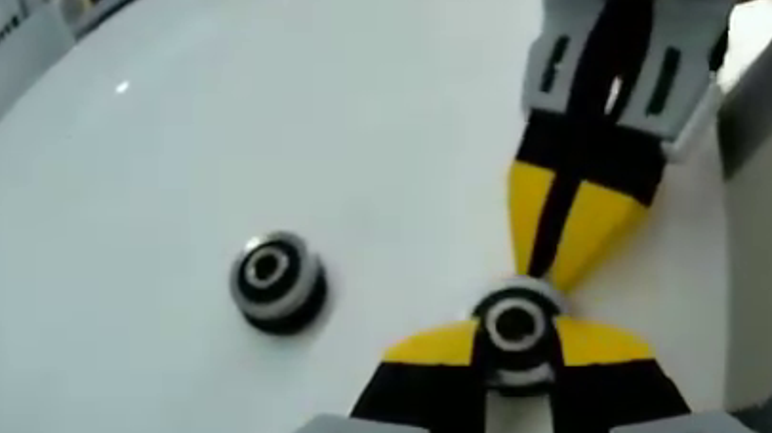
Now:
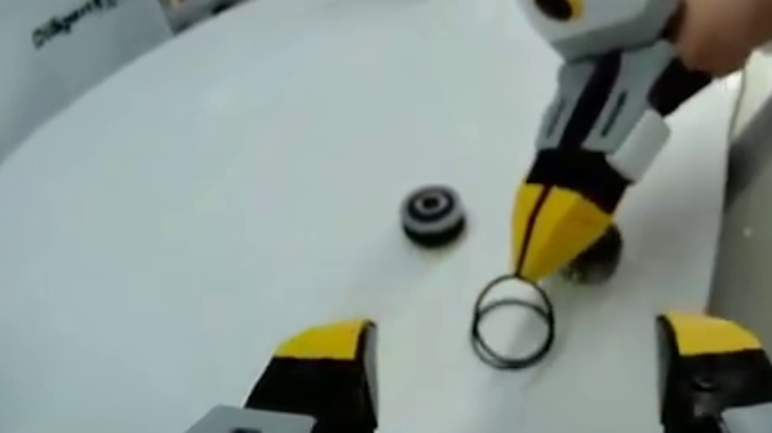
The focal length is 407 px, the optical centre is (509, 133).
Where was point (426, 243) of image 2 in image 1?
[273, 319]
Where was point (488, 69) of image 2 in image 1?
[379, 33]
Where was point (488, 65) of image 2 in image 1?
[380, 28]
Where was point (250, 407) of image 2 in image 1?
on the gripper
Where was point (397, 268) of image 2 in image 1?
[243, 357]
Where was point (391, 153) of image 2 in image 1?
[244, 168]
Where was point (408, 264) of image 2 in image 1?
[256, 351]
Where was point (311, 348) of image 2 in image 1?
on the gripper
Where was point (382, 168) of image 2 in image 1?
[230, 193]
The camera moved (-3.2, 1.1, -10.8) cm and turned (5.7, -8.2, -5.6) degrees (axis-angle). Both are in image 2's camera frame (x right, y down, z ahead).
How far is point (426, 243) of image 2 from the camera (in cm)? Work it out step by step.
Same point in image 1: (273, 319)
Lens distortion: too large to triangulate
Estimated depth ≈ 24.6 cm
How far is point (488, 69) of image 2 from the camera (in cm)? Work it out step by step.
Same point in image 1: (379, 33)
Lens distortion: too large to triangulate
Estimated depth ≈ 45.7 cm
